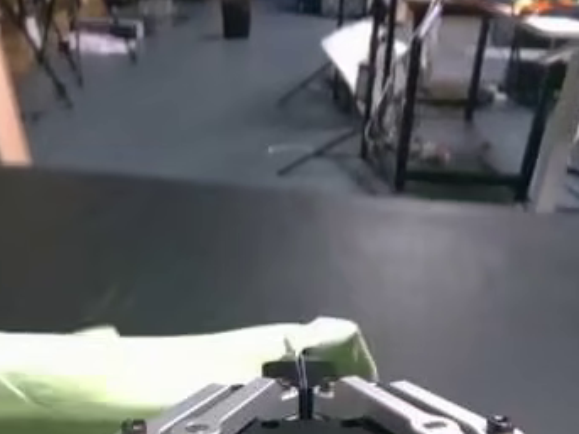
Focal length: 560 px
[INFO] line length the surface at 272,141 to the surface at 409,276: 2.5 m.
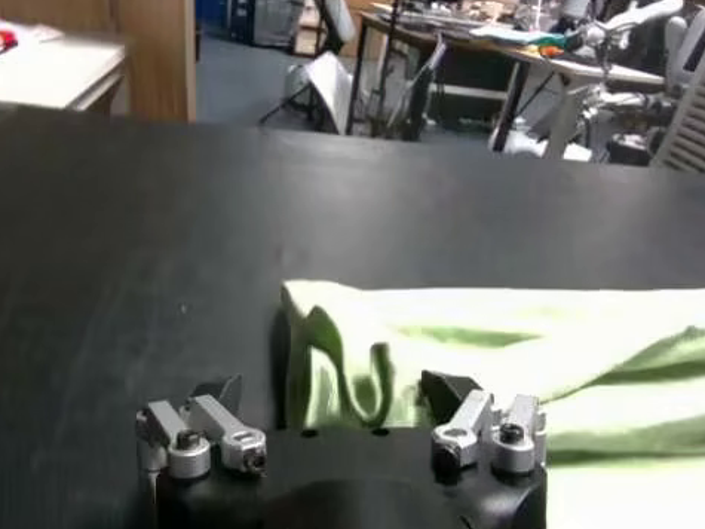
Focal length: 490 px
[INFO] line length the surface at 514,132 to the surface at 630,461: 2.9 m.
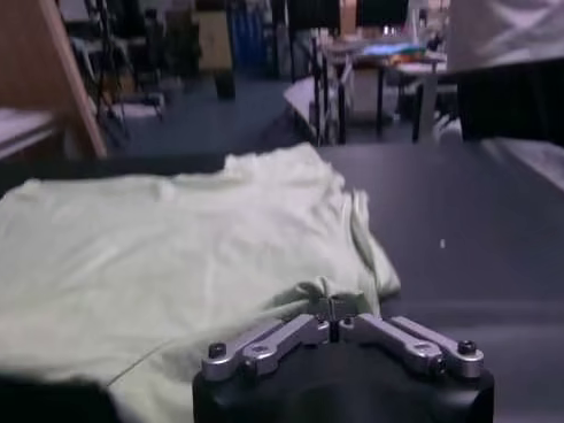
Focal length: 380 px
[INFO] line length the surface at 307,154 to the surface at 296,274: 0.4 m.
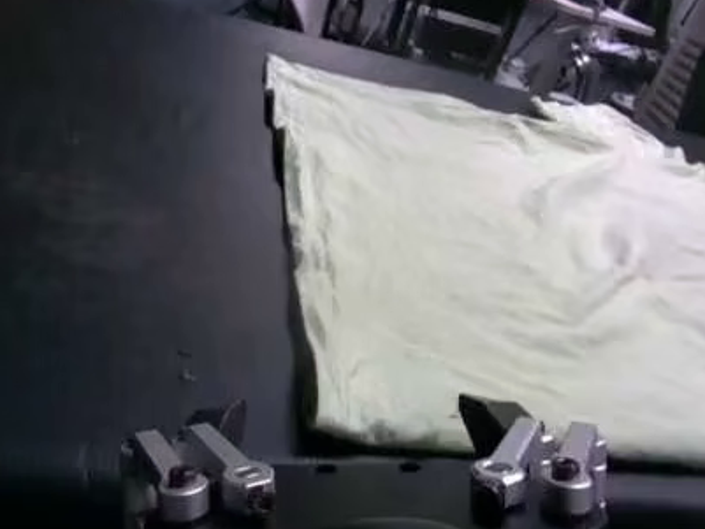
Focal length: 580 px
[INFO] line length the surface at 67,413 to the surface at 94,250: 0.1 m.
